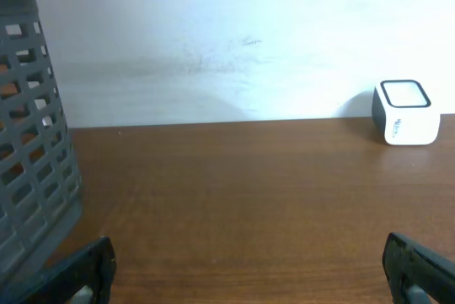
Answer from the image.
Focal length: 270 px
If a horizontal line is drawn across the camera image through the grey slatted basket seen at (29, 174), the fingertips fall below it.
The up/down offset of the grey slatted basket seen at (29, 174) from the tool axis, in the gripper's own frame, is 7.0 centimeters down.
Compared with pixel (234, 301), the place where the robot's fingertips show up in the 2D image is higher.
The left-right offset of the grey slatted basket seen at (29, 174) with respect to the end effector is 22.7 centimeters left.
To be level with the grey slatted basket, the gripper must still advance 16.9 centimeters.
